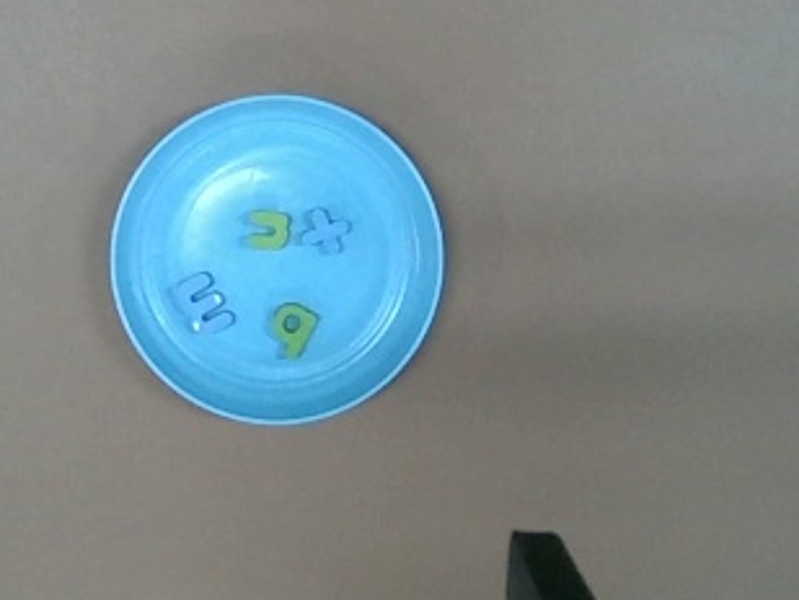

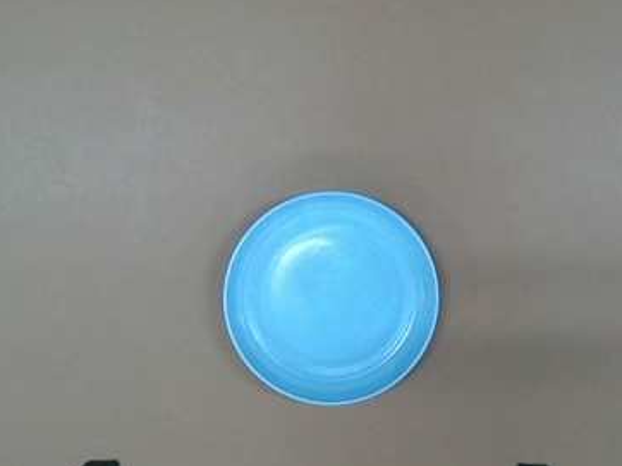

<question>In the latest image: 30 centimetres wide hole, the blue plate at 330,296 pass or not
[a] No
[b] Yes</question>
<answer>[b]</answer>
